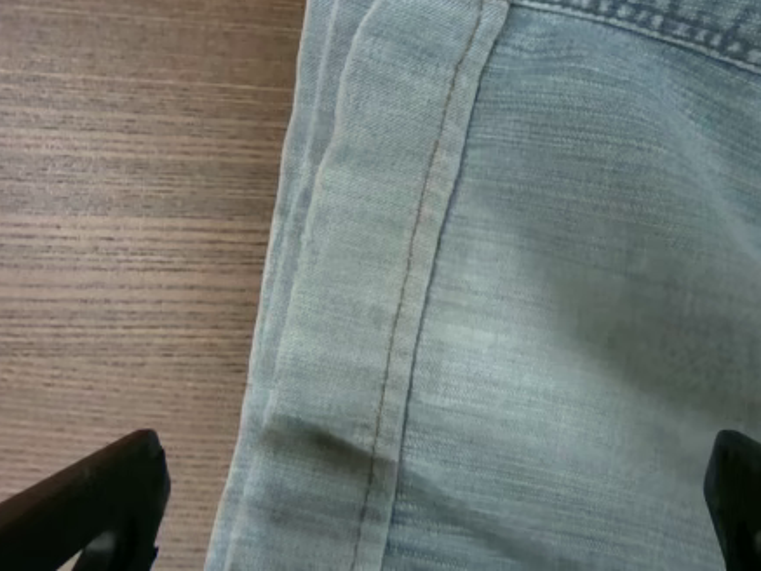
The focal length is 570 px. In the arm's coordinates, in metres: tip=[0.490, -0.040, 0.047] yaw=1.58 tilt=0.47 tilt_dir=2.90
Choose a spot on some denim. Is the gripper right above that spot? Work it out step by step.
Denim: pixel (636, 232)
Where the gripper would land: (410, 383)
Error right in the picture ≈ 0.064 m
Error up in the picture ≈ 0.042 m
Picture right, in the arm's axes = (cos(yaw), sin(yaw)) = (cos(1.58), sin(1.58)) = (-0.009, 1.000)
Picture up, in the arm's axes = (-sin(yaw), cos(yaw)) = (-1.000, -0.009)
Move = error right × picture right + error up × picture up = 0.064 × (-0.009, 1.000) + 0.042 × (-1.000, -0.009) = (-0.043, 0.064) m
Target = tip + move = (0.490, -0.040) + (-0.043, 0.064) = (0.447, 0.024) m
Length of the move = √((-0.043)² + 0.064²) = 0.077 m
Lined up (within 0.02 m)? 0.077 ≥ 0.02, so no
